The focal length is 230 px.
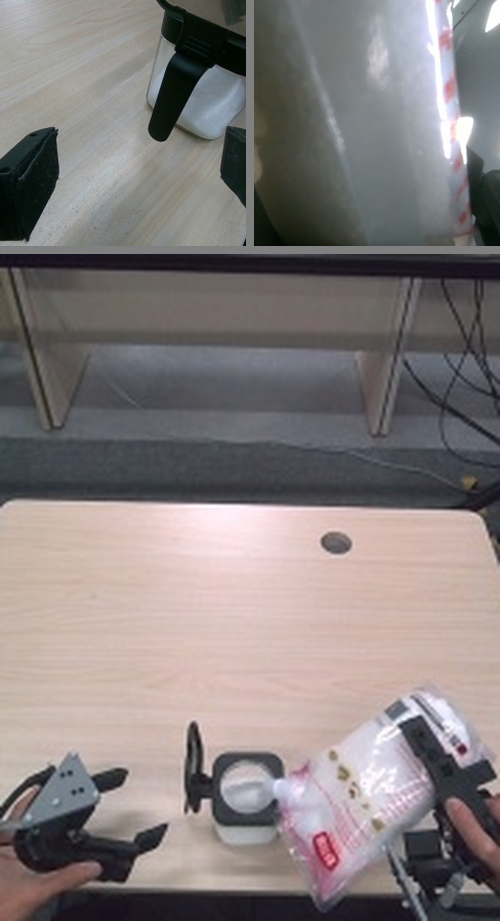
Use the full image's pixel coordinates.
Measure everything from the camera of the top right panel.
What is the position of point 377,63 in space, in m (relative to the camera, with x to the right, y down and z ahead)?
(0.000, -0.013, 0.051)

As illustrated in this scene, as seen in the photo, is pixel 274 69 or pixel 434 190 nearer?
pixel 274 69

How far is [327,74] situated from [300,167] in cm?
2.3

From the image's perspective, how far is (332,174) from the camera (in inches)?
2.13

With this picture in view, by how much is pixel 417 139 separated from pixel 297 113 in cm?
3.1

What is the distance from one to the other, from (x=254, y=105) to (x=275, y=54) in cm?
1.2

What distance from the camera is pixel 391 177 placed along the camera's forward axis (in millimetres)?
61

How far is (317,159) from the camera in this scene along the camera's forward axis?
52mm

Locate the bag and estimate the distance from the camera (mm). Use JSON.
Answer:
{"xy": [348, 123], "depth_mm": 53}

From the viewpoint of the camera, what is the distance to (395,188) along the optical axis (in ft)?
0.20

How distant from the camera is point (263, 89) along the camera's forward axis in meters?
0.04

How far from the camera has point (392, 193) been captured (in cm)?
6.2

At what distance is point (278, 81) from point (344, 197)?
0.03 metres

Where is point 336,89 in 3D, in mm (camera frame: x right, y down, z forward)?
(-9, -7, 50)

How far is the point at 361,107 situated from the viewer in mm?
53

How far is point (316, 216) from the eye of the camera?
0.187 feet
